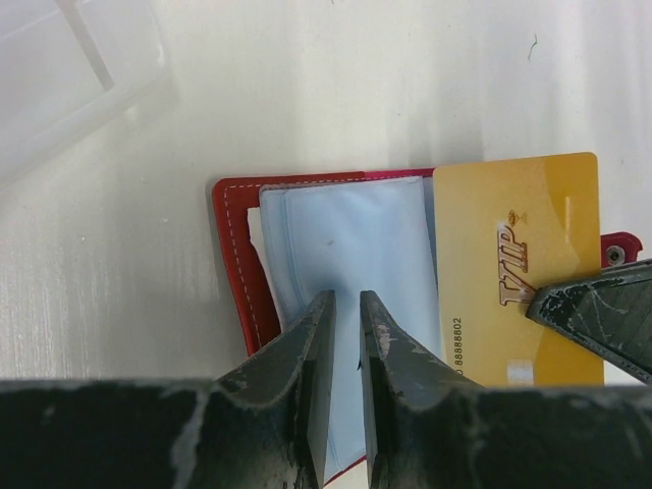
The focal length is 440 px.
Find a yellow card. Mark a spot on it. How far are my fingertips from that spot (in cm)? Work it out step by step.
Where the fingertips would meet: pixel (344, 301), depth ~ 14.9 cm
Yellow card: pixel (519, 233), depth ~ 15.2 cm
Forward = object depth - fingertip depth = 15.2 - 14.9 = 0.3 cm
Right of the fingertips ~ 6.0 cm
Down from the fingertips ~ -2.3 cm
Distance = sqrt(forward**2 + right**2 + down**2) = sqrt(0.3**2 + 6.0**2 + (-2.3)**2) = 6.4 cm
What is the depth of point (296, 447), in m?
0.063
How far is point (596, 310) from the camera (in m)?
0.138
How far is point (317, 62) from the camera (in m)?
0.158
